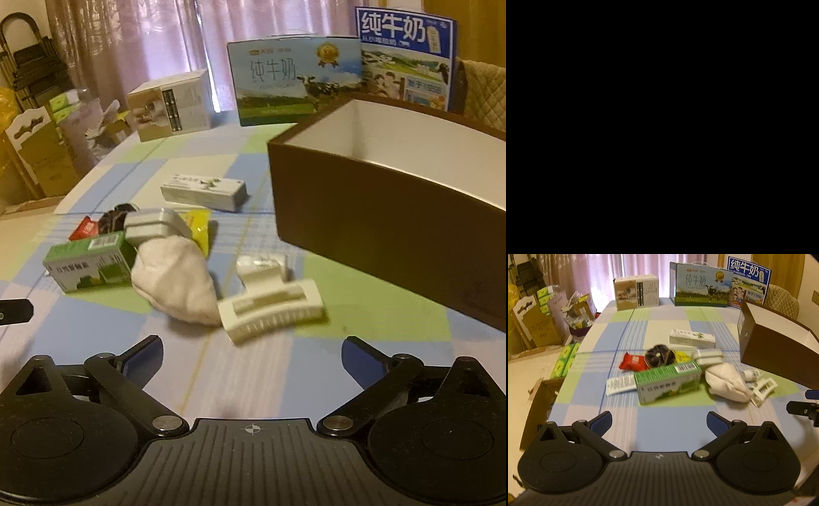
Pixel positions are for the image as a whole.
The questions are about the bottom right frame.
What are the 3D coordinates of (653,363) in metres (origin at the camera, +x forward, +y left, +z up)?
(0.309, 0.015, 0.031)

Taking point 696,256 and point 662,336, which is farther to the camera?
point 696,256

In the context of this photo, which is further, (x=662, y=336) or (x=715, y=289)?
(x=715, y=289)

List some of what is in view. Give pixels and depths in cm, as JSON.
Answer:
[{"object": "checked tablecloth", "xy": [663, 424], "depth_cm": 23.8}]

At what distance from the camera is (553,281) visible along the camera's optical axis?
104.6 centimetres

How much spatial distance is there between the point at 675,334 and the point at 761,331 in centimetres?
22.5

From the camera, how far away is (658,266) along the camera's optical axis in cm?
118.1

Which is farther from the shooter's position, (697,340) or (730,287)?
(730,287)

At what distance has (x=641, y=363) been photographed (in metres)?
0.314

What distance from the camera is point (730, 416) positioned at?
0.244 metres

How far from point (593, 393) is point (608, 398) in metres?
0.042

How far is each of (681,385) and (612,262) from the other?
1.510 meters

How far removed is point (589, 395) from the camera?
0.277 metres

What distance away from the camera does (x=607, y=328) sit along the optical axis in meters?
0.460

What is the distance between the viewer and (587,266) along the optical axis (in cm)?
104.0

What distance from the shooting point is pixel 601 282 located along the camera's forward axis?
1.210 meters

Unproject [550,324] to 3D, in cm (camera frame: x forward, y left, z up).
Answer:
(78.5, 79.9, 39.0)

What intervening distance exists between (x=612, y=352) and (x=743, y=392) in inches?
12.88
